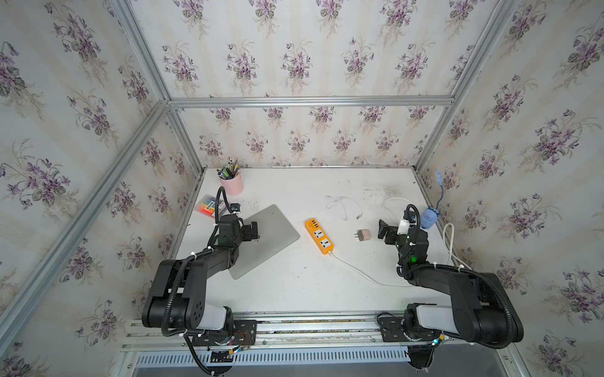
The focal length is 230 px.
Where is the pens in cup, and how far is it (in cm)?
(232, 170), 104.9 cm
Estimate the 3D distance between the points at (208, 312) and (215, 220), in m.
0.256
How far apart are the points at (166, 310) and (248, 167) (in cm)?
91.4
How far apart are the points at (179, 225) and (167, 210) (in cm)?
10.0
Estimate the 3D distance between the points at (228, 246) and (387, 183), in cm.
81.1
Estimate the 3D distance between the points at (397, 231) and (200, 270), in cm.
63.5
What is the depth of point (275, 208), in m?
1.050
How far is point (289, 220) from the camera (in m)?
1.008
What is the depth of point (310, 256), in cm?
90.7
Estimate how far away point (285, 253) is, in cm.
92.0
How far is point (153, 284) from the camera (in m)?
0.448
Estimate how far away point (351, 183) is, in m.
1.155
